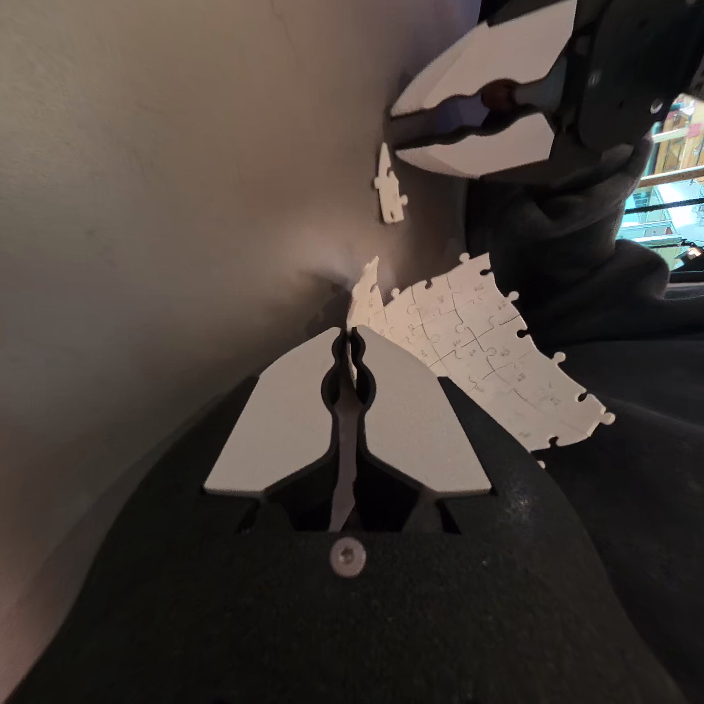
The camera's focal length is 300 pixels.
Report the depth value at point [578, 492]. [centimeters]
22
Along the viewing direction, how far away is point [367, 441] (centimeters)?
7
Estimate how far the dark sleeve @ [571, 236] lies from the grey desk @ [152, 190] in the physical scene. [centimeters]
35
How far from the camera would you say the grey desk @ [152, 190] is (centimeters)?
8
